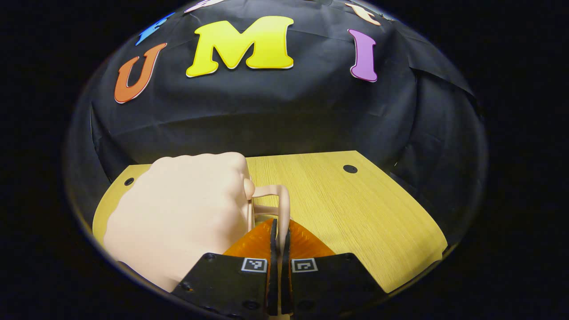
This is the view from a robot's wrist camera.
distance from camera to the small pale-pink suitcase @ (178, 213) (millimetres): 99
distance from camera to the wooden table @ (355, 209) (millimetres): 292
distance from camera to pixel (317, 76) (millimetres): 363
